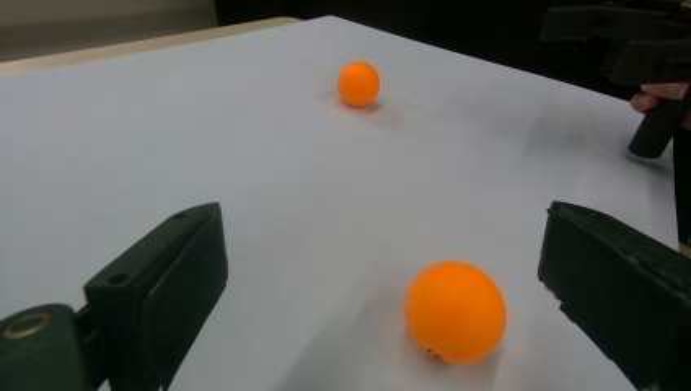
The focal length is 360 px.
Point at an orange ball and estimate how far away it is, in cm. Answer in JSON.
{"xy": [453, 298], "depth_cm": 13.3}
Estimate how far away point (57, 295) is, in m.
0.154
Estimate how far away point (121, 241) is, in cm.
18.1
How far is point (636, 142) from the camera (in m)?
0.299
